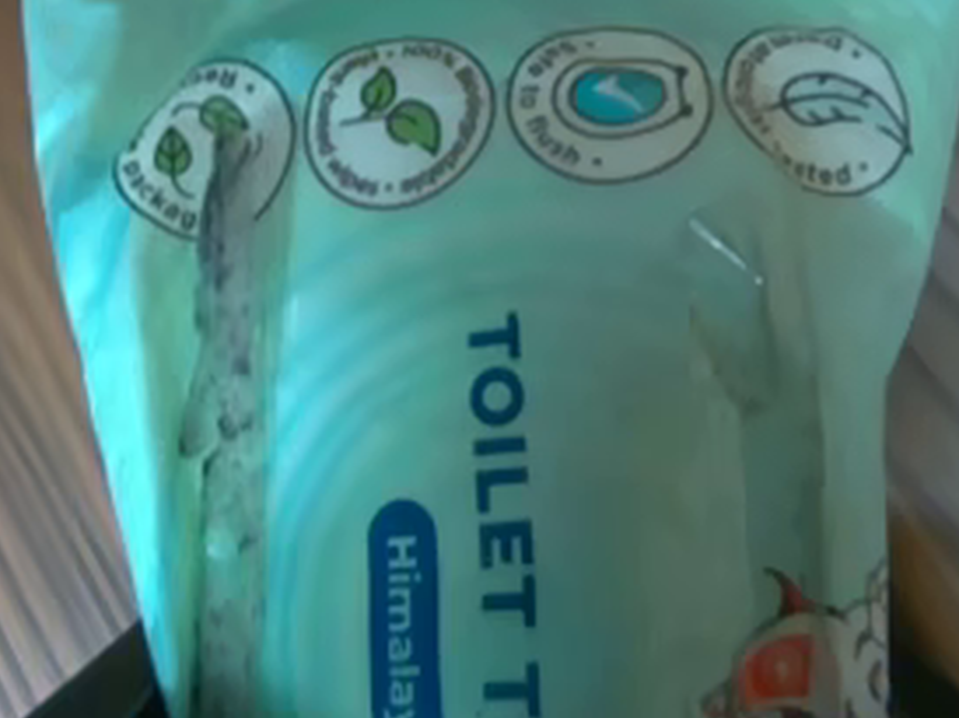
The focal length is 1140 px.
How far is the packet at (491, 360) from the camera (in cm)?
8.4
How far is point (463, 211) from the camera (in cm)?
7.8
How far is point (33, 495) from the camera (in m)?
0.12
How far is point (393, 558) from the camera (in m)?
0.07
